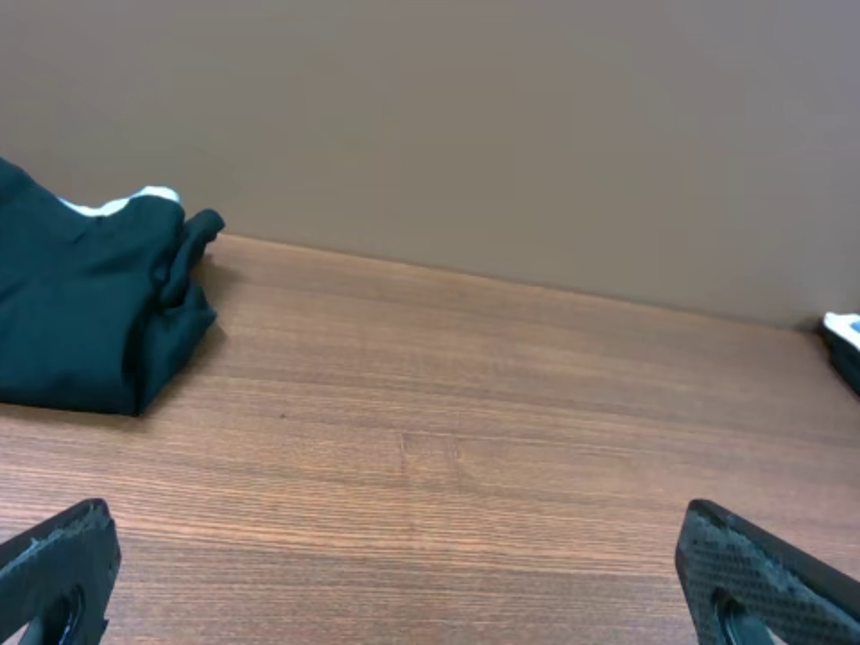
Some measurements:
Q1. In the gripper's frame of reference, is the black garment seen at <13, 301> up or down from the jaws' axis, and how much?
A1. down: 0.071 m

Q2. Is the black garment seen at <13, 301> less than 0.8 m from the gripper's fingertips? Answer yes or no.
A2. yes

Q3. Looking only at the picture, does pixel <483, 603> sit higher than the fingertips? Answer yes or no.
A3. no

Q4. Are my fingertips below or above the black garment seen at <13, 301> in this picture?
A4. below

